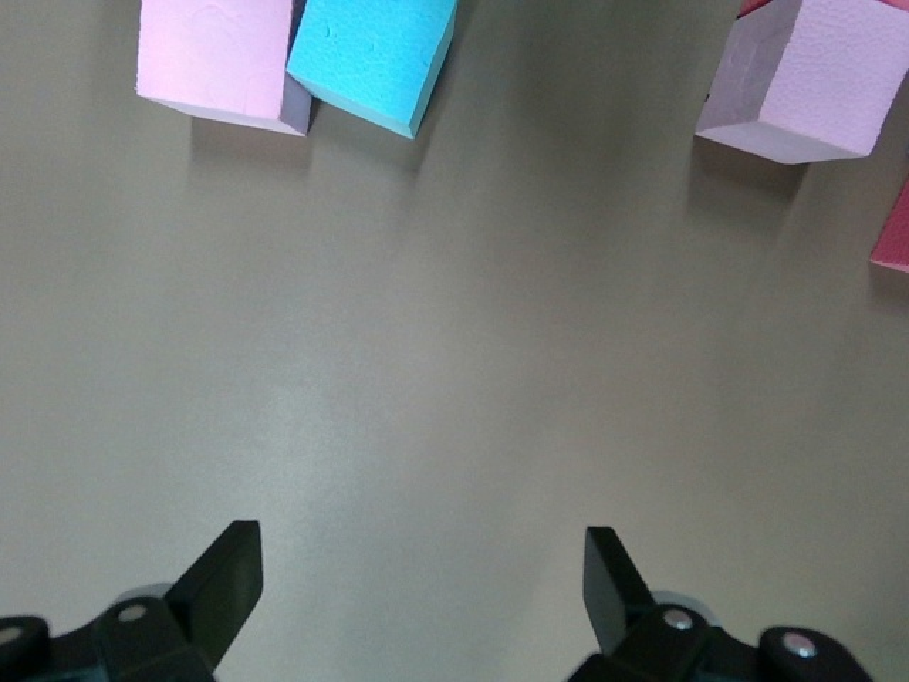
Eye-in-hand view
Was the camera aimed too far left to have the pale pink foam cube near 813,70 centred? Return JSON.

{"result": "yes"}

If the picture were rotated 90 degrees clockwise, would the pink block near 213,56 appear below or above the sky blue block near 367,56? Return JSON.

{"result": "above"}

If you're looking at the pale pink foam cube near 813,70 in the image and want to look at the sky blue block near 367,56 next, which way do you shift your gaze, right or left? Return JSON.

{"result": "left"}

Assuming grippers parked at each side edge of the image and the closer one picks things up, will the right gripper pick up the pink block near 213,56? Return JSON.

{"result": "no"}

